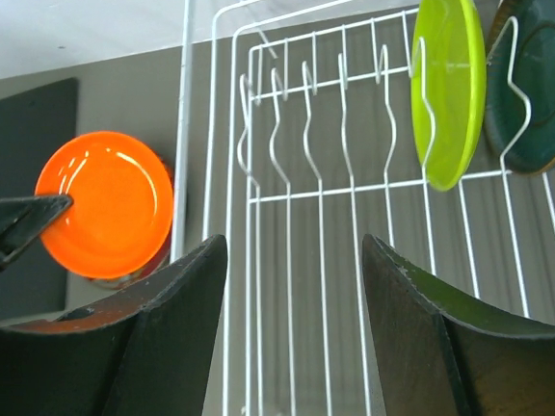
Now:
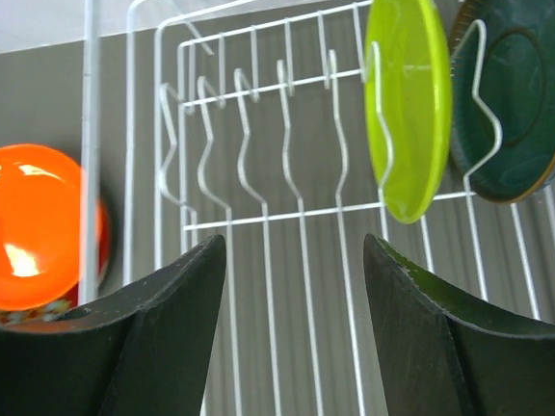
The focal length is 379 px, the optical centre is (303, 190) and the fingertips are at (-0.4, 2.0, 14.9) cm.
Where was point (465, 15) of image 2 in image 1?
[502, 17]
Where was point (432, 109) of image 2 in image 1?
[469, 93]
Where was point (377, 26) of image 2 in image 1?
[423, 24]
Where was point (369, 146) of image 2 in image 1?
[414, 132]
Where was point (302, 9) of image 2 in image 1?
[356, 18]
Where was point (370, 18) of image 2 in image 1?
[417, 19]
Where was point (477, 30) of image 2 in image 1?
[511, 25]
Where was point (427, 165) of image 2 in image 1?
[463, 141]
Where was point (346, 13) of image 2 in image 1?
[395, 21]
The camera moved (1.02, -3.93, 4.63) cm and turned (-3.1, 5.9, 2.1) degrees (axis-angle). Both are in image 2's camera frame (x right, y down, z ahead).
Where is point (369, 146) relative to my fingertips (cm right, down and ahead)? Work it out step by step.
Match in image 1: (414, 132)
Lens distortion: small
With the camera's turn undone = (414, 132) rotated by (3.1, -5.9, -2.1) degrees = (371, 109)
Parallax in y = 109 − 146 = -37 px
Pixels from centre = 109 − 190 = -81 px
Depth = (focal length × move down − pixels from centre × move ahead) ÷ parallax = (379 × (-3.93) − (-81) × 4.63) ÷ (-37) = (-1489.47 − (-375.03)) ÷ (-37) = -1114.44 ÷ (-37) = 30.1 cm
Right of the camera = (x − centre x) × depth ÷ focal length = (369 − 303) × 30.1 ÷ 379 = 5.2 cm
Down from the camera = (y − centre y) × depth ÷ focal length = (146 − 190) × 30.1 ÷ 379 = -3.5 cm
Offset = (right, down, depth) − fingertips = (5.2, -3.5, 30.1) − (-0.4, 2.0, 14.9) = (5.6, -5.5, 15.2) cm
Between the fingers? no
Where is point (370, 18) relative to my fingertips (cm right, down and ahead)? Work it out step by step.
Match in image 1: (417, 19)
Lens distortion: small
With the camera's turn undone = (417, 19) rotated by (3.1, -5.9, -2.1) degrees = (371, -5)
Parallax in y = -5 − 18 = -23 px
Pixels from centre = -5 − 190 = -195 px
Depth = (focal length × move down − pixels from centre × move ahead) ÷ parallax = (379 × (-3.93) − (-195) × 4.63) ÷ (-23) = (-1489.47 − (-902.85)) ÷ (-23) = -586.62 ÷ (-23) = 25.5 cm
Right of the camera ≈ 4.6 cm
Down from the camera ≈ -11.7 cm
Offset = (right, down, depth) − fingertips = (4.6, -11.7, 25.5) − (-0.4, 2.0, 14.9) = (5.0, -13.7, 10.6) cm
Between the fingers? no
